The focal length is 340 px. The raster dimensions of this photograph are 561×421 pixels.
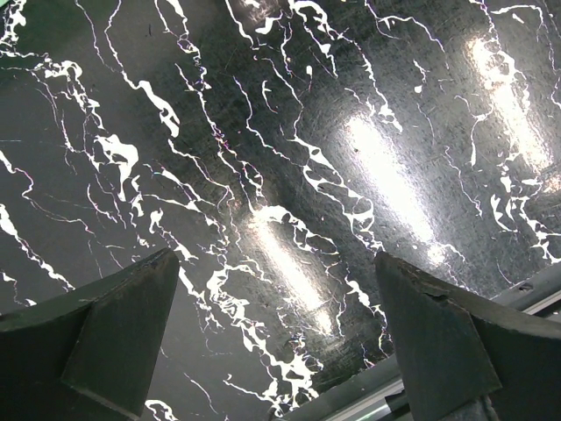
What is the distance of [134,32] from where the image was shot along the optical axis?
27.5cm

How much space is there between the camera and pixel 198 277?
1.020 ft

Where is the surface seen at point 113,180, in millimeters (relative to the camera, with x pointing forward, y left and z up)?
(297, 147, 29)

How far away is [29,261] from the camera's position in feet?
1.022

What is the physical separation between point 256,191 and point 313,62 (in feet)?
0.379

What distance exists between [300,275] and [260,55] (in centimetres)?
19.0

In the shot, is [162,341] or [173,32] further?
[162,341]

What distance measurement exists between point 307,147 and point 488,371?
0.776 feet

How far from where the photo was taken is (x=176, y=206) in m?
0.299

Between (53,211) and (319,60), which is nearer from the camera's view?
(319,60)

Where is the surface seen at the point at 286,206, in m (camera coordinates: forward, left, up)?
(0.297, -0.004, 0.006)

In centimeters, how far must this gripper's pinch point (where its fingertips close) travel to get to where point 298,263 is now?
16.0

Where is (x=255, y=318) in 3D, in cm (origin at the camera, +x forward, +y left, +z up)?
(31.7, 2.4, -9.8)

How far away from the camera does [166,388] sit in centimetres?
33.2

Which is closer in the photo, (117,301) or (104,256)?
(117,301)

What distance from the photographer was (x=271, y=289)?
1.022 feet

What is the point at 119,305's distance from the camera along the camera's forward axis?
0.096m

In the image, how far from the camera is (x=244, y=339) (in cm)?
32.1

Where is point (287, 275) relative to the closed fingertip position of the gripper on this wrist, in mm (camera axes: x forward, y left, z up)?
(160, -7, -37)

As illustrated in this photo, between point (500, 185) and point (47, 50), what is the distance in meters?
0.396

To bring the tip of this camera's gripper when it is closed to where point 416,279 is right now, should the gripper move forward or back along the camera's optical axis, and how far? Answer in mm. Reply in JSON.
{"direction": "back", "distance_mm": 40}

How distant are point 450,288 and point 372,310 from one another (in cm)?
22.6

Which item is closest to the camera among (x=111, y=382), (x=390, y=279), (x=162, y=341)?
(x=111, y=382)

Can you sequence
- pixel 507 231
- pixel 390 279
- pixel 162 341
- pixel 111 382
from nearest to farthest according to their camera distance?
pixel 111 382, pixel 390 279, pixel 507 231, pixel 162 341

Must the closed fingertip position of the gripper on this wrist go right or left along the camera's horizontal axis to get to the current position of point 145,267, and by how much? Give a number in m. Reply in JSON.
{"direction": "left", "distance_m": 0.045}

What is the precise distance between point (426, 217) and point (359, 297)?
0.092 metres

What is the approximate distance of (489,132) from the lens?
0.926 ft
